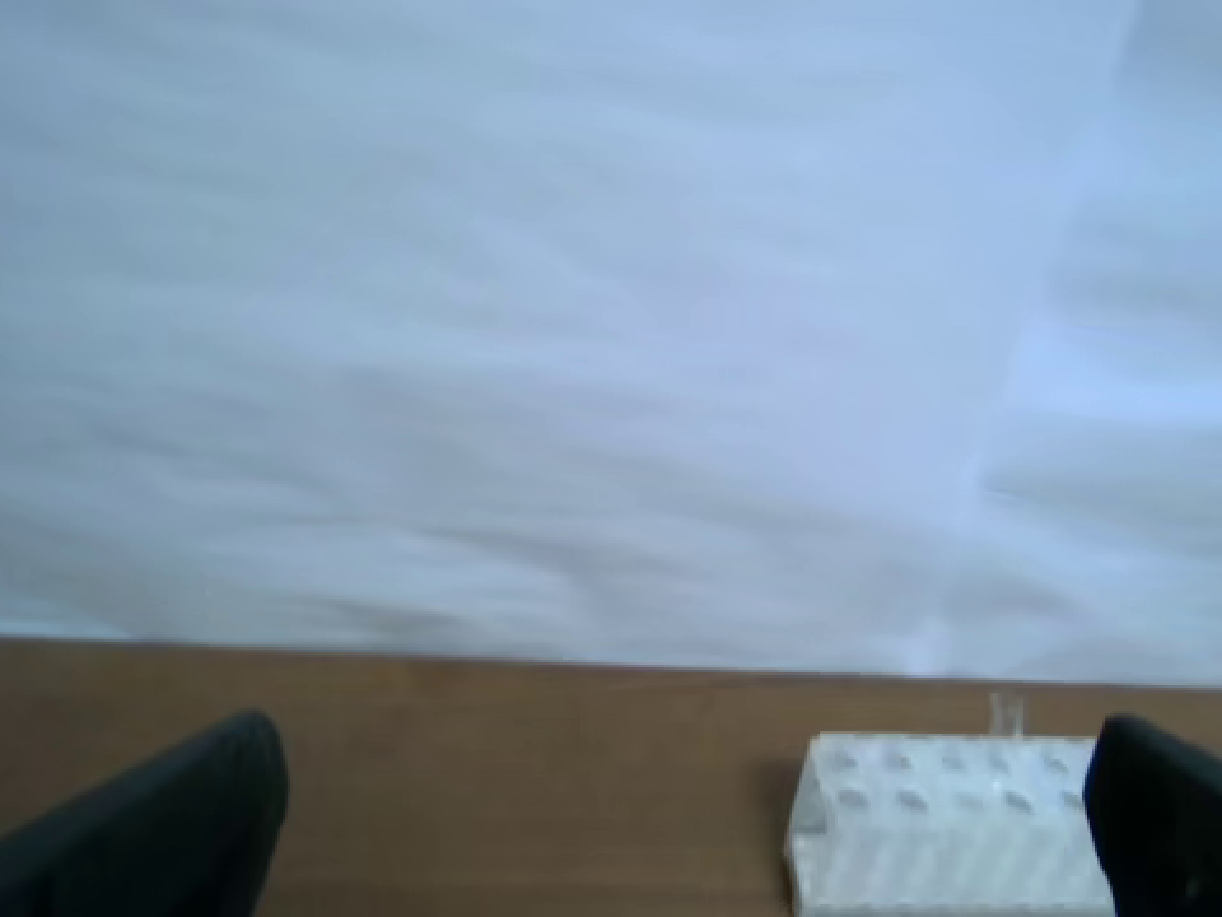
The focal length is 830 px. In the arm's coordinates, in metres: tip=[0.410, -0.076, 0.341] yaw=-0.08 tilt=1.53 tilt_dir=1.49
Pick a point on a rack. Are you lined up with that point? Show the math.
Rack: at (940, 821)
Spot straight below the gripper: below the picture
Gap right in the picture ~ 0.146 m
Gap up in the picture ~ 0.203 m
Picture right, in the arm's axes = (cos(yaw), sin(yaw)) = (cos(-0.08), sin(-0.08)) = (0.997, -0.080)
Picture up, in the arm's axes = (-sin(yaw), cos(yaw)) = (0.080, 0.997)
Move = gap right * picture right + gap up * picture up = 0.146 * (0.997, -0.080) + 0.203 * (0.080, 0.997) = (0.162, 0.191) m
Goal = tip + move = (0.410, -0.076) + (0.162, 0.191) = (0.572, 0.115) m
Length of the move = sqrt(0.162**2 + 0.191**2) = 0.250 m
Lined up (within 0.02 m)? 0.250 >= 0.02, so no
